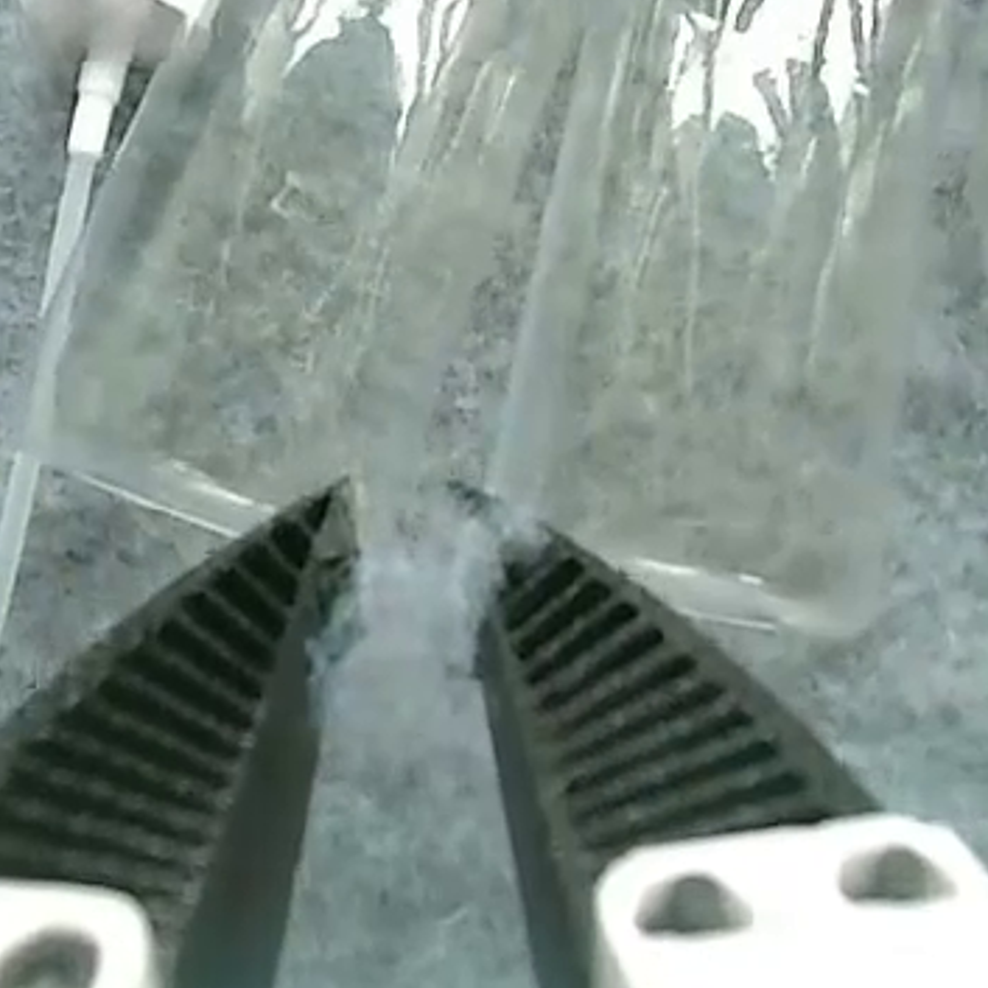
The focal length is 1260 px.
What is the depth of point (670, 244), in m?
0.161
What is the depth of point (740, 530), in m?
0.155
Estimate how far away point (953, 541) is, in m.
0.156
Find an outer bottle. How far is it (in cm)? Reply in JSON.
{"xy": [261, 314], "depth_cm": 15.7}
